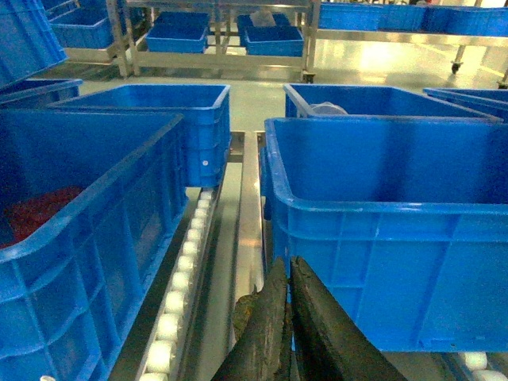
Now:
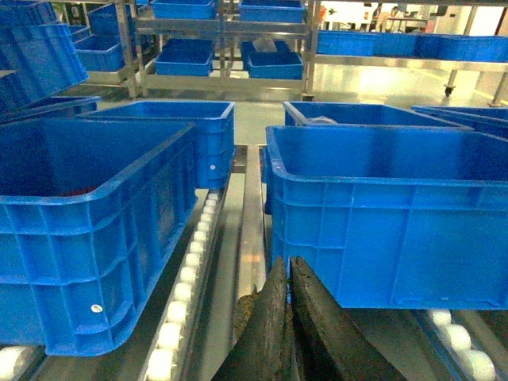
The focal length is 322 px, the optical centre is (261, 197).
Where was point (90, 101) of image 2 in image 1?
[71, 85]
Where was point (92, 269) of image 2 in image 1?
[36, 337]
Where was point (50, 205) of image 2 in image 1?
out of view
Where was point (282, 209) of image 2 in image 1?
[285, 236]
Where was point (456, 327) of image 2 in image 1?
[496, 376]
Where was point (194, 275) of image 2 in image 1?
[182, 301]
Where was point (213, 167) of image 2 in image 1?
[205, 162]
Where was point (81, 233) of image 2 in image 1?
[13, 298]
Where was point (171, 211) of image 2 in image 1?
[155, 221]
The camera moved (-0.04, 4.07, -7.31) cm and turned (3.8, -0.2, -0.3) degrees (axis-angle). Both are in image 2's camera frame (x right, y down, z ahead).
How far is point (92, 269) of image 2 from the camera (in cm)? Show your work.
In image 1: (36, 337)
Lens distortion: small
With the camera's turn undone = (36, 337) rotated by (-3.8, 0.2, 0.3) degrees = (30, 362)
Shift in y = 362 - 269 = 93 px
Pixels from centre = 362 - 197 = 165 px
Depth = (focal length * move down - pixels from centre * move ahead) / shift = (322 * 4.07 - 165 * (-7.31)) / 93 = (1310.54 - (-1206.15)) / 93 = 2516.69 / 93 = 27.1 cm
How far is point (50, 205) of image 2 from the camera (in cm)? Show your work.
In image 1: out of view, so can't triangulate
Depth ~ 24.1 cm
